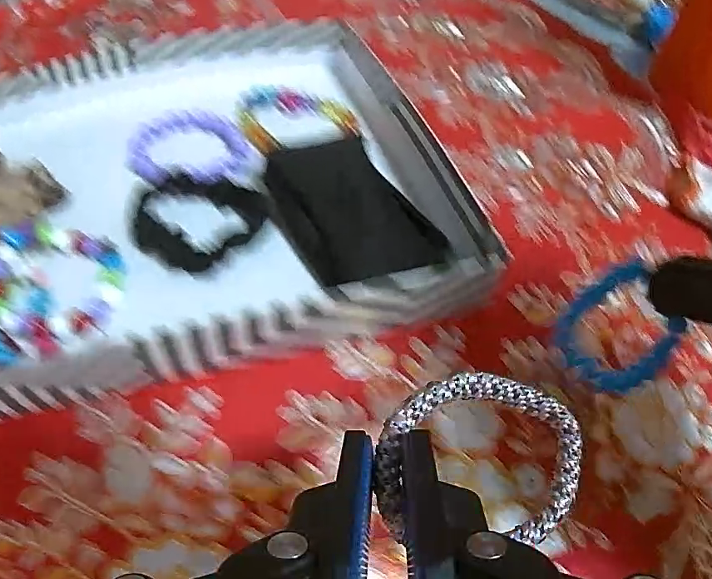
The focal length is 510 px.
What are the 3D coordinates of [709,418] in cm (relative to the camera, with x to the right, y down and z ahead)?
(17.5, 6.2, 20.4)

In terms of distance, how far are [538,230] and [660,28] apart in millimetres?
449

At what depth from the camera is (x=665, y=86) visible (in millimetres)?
355

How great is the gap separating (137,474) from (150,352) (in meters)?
0.047

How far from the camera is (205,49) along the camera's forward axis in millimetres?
303

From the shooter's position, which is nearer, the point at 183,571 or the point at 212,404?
the point at 183,571

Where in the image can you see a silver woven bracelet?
[549,413]

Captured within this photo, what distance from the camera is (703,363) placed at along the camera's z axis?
0.733ft

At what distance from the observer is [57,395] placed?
0.558 feet

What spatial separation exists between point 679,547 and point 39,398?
26.7 centimetres

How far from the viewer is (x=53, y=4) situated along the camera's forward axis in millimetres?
415

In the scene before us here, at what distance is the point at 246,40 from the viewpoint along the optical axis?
12.14 inches

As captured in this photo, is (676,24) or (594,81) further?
(594,81)

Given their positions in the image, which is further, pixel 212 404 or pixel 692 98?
pixel 692 98

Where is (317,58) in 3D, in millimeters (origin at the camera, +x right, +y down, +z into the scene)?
(-29, -162, 333)

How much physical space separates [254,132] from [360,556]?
0.256 metres

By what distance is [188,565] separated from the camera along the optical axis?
0.151 metres

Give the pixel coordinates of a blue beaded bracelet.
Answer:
(597, 338)

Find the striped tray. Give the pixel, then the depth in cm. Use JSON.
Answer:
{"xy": [221, 342], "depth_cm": 17.9}

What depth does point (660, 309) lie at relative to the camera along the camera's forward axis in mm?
151
